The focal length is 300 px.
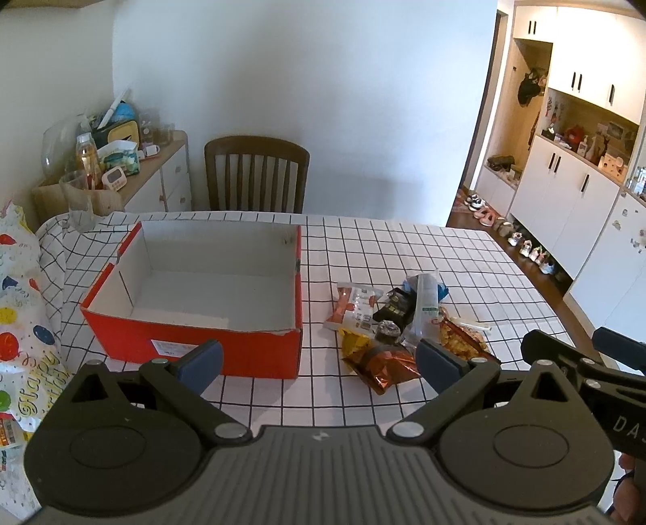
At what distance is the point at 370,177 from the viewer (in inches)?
51.10

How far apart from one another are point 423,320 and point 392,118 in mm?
1013

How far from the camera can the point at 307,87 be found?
1.026 m

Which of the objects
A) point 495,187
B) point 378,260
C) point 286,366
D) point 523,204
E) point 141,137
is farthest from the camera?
point 495,187

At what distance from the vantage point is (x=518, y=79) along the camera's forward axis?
6.769ft

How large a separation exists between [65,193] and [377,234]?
2.472 ft

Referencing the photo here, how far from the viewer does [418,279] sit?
450mm

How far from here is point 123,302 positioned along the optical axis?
15.15 inches

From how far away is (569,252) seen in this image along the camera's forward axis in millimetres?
1672

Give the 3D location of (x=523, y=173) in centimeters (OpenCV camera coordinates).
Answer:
(177.8, -83.1, 210.3)

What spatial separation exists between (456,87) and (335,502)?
141.7 cm

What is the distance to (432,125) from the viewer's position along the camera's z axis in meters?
1.151

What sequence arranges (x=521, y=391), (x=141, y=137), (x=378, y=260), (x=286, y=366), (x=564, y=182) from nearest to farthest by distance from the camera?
(x=521, y=391) < (x=286, y=366) < (x=378, y=260) < (x=141, y=137) < (x=564, y=182)

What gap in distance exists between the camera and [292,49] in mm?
919

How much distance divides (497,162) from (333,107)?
229.6 centimetres

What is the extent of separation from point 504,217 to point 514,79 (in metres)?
1.442

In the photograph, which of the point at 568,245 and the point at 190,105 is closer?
the point at 190,105

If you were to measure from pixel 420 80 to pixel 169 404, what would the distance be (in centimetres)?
133.4

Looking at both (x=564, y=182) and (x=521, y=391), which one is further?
(x=564, y=182)

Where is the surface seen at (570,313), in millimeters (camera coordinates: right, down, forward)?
(1839, 328, 1621)

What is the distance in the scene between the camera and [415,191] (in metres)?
1.359

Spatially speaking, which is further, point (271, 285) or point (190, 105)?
point (190, 105)

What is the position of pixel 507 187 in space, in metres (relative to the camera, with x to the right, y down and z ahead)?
(1.750, -0.759, 2.346)
